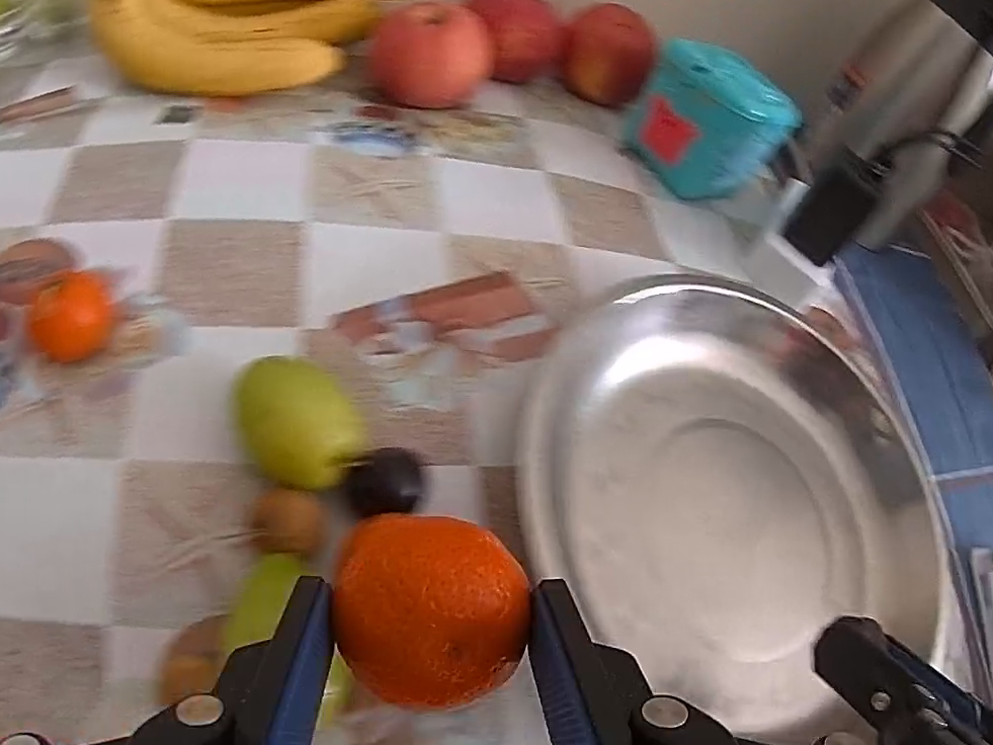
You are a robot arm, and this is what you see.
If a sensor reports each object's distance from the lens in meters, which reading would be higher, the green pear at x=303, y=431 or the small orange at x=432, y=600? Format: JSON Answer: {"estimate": "the green pear"}
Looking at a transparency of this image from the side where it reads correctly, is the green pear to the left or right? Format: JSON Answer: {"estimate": "left"}
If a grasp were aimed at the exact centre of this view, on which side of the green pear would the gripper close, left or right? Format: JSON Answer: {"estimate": "right"}
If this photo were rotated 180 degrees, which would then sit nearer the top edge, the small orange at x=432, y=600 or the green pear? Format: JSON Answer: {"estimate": "the small orange"}
